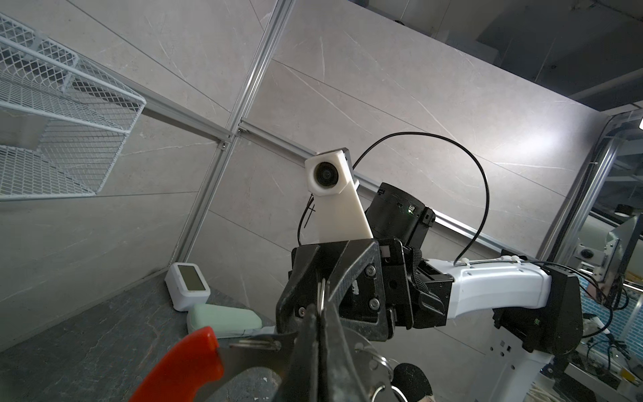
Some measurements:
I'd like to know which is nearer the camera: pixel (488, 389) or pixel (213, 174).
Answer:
pixel (488, 389)
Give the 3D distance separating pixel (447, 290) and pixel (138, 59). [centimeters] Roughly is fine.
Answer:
57 centimetres
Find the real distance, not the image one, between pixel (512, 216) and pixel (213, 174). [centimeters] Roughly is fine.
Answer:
93 centimetres
